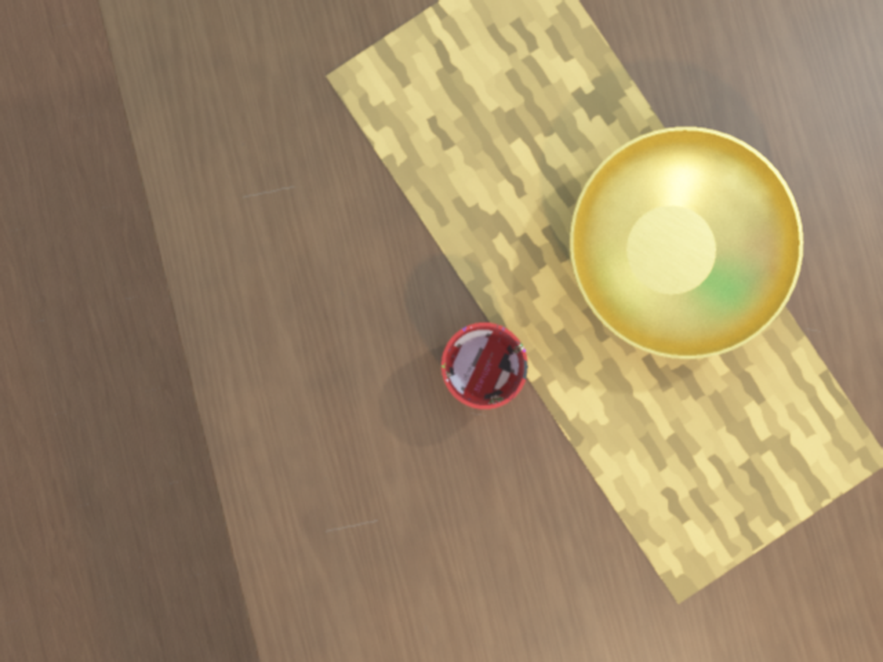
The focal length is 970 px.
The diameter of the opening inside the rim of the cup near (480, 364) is 6.1 cm.
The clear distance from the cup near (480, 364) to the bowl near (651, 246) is 6.0 cm.
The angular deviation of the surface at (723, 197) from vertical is 60 deg.
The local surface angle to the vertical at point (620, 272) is 64 deg.
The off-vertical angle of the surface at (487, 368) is 90 deg.
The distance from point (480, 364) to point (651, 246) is 17.2 cm.
